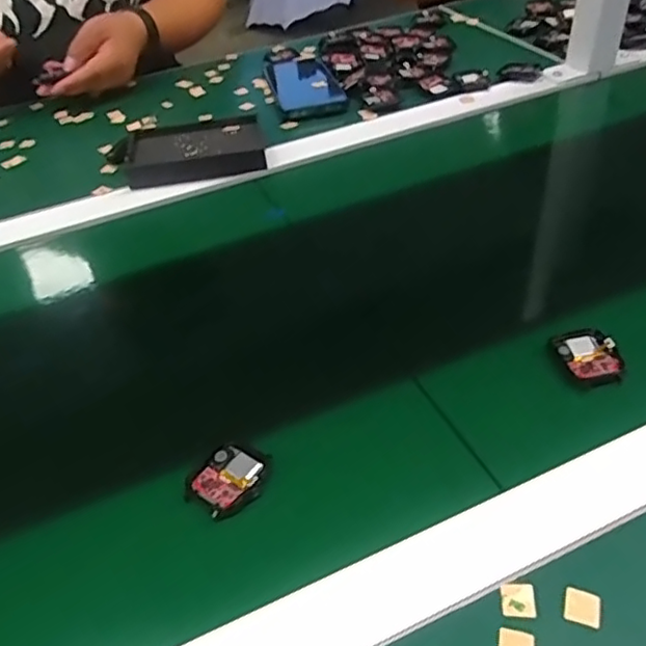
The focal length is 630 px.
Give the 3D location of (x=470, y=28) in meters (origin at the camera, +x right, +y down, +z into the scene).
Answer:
(0.217, -0.432, 0.932)

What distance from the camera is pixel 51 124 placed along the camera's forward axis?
2.538 feet

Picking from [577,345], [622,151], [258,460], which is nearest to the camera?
[258,460]

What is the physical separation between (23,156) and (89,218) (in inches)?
6.89

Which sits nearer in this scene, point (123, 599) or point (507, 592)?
point (507, 592)

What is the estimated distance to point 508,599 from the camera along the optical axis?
0.305m

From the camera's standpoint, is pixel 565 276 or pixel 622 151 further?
pixel 565 276

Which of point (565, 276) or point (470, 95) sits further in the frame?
point (565, 276)

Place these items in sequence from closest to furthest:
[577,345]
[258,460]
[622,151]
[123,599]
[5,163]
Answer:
[258,460] < [577,345] < [123,599] < [5,163] < [622,151]

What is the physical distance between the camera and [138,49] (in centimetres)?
83.8

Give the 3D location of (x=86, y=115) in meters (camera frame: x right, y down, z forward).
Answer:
(-0.291, -0.255, 0.781)

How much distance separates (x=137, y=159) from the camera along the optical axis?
644 mm

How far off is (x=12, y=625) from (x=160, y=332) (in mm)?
373

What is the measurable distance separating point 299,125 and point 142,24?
31.1 cm

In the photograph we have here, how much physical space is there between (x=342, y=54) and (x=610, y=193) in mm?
400

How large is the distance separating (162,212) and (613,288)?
645mm

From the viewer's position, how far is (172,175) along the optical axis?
2.051ft

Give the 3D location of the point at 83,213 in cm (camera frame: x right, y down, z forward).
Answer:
(-23.2, -10.6, 61.5)

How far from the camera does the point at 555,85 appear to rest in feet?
2.439

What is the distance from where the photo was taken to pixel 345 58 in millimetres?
801

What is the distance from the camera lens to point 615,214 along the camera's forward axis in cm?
86.4

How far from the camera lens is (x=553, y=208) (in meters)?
0.894

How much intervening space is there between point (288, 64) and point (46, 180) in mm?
338
